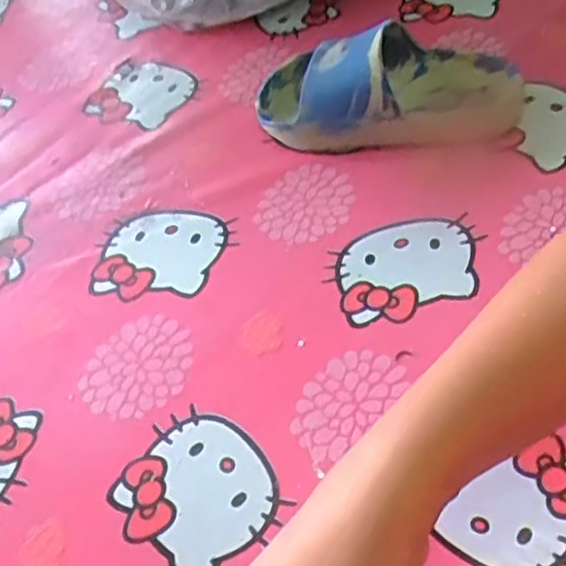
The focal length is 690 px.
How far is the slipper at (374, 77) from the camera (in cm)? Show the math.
Edge pixels: (256, 101), (524, 80)
Real size across the line of sight ~ 17.9 cm
Apparent size = sqrt((524 - 256)**2 + (101 - 80)**2) = 269 px
Distance from the camera = focal length * real size / apparent size = 690 * 17.9 / 269 = 45.9 cm
